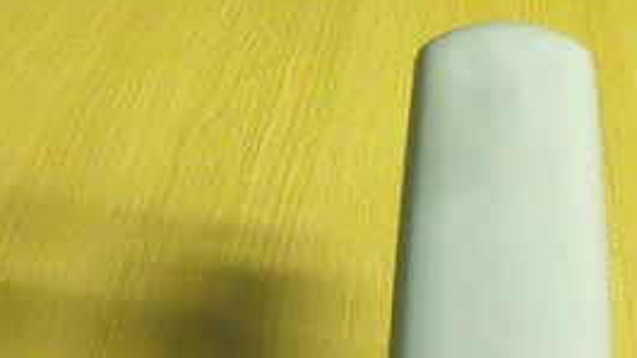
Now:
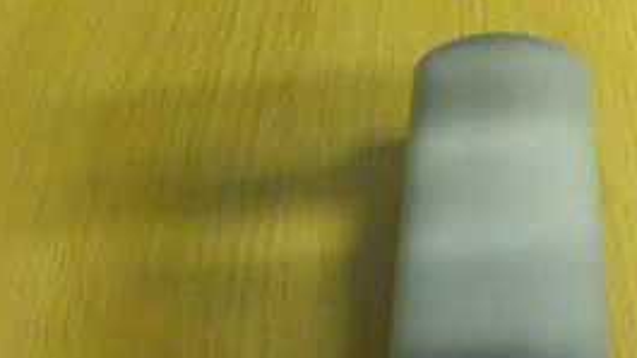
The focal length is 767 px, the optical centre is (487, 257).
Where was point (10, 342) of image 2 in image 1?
[93, 245]
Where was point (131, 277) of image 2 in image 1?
[193, 225]
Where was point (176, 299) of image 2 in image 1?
[223, 245]
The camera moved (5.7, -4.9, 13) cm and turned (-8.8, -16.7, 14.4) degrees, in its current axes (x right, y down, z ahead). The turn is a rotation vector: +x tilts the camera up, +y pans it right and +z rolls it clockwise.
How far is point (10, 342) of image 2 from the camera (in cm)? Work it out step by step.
Same point in image 1: (93, 245)
Lens distortion: too large to triangulate
Depth by eye ≈ 18.1 cm
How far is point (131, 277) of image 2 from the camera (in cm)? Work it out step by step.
Same point in image 1: (193, 225)
Lens distortion: too large to triangulate
Depth by eye ≈ 18.7 cm
